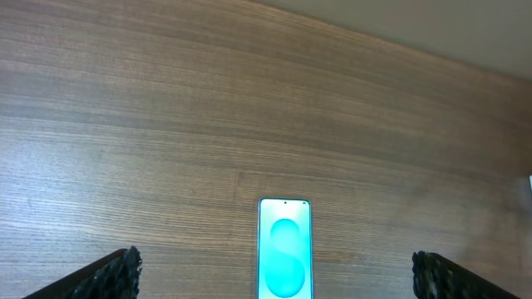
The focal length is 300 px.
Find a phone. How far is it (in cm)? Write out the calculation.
Location: (285, 257)
Endpoints: (257, 259), (312, 259)
Span in the image = 312 − 257 = 55 px
True span ≈ 7.1 cm
Distance = focal length × true span ÷ span in the image = 300 × 7.1 ÷ 55 = 38.7 cm
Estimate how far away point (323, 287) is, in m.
0.382
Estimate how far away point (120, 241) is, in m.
0.333
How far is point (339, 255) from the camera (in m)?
0.400
